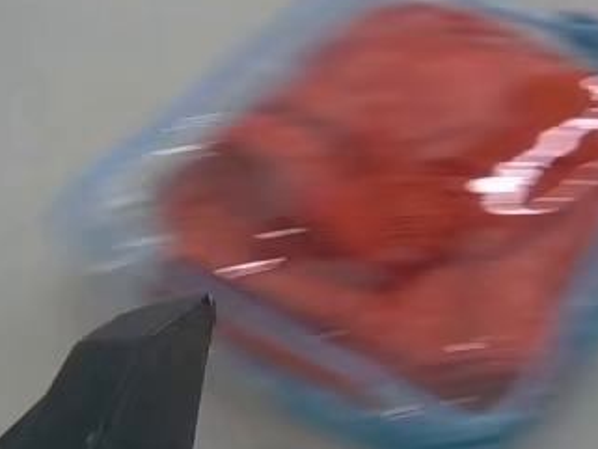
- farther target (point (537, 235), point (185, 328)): Point (537, 235).
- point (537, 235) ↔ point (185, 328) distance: 18 cm.
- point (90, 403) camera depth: 7 cm.
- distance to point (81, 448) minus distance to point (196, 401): -3 cm.
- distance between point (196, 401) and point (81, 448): 3 cm.
